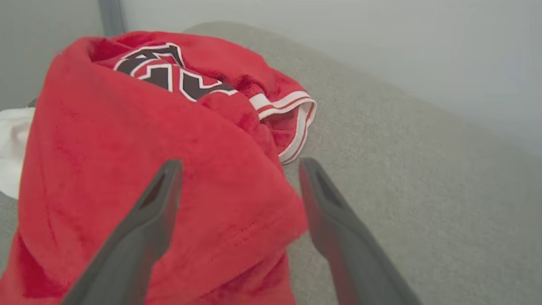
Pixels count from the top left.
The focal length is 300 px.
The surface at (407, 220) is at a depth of 238 millimetres.
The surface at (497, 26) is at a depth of 402 millimetres.
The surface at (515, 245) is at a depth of 250 millimetres.
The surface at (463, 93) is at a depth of 478 millimetres.
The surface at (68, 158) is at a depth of 168 millimetres.
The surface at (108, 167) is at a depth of 164 millimetres.
